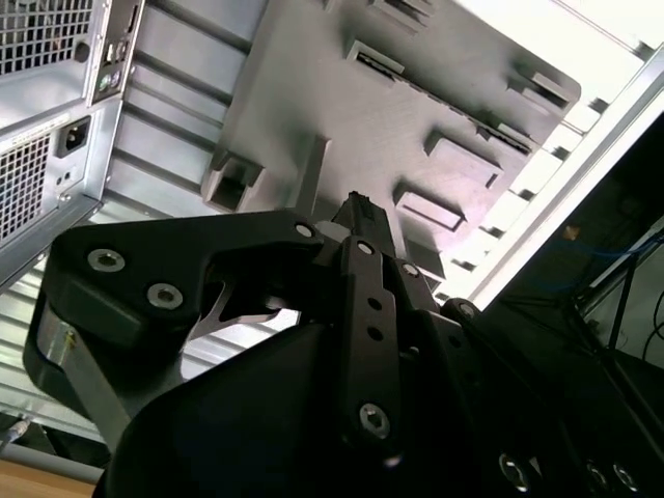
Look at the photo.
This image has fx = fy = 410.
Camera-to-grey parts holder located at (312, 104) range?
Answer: 29.4 cm
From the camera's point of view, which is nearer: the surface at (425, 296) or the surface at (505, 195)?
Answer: the surface at (425, 296)
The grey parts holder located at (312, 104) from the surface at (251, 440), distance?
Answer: 26.7 cm
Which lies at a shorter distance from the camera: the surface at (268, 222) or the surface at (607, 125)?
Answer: the surface at (268, 222)
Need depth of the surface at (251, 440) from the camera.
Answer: 6.2 cm
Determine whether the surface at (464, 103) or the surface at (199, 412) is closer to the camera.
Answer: the surface at (199, 412)
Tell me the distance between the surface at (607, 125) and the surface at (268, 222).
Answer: 30.0 cm
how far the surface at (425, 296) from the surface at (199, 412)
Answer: 7.6 cm
